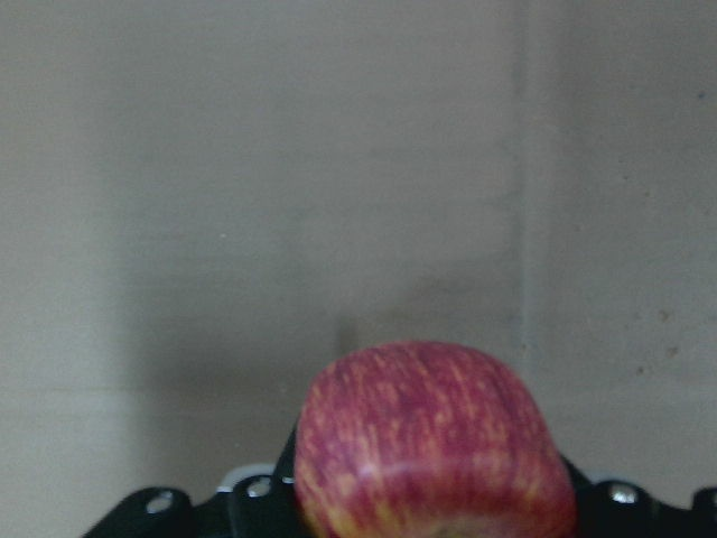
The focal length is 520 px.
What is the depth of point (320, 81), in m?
0.17
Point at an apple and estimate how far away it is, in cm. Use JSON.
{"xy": [424, 442], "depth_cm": 9.8}
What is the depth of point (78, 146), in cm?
18.0
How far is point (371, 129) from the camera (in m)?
0.18
